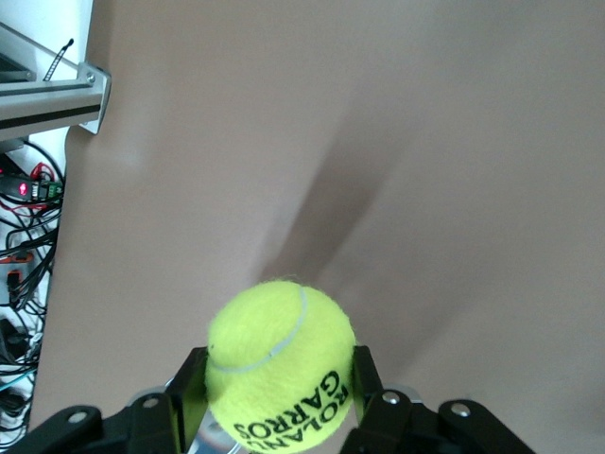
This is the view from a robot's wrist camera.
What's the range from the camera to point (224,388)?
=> 126 millimetres
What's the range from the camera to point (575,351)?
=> 465 millimetres
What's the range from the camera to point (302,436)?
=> 124 millimetres
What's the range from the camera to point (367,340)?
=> 533 millimetres
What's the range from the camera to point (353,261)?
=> 484 millimetres
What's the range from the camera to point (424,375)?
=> 535 millimetres
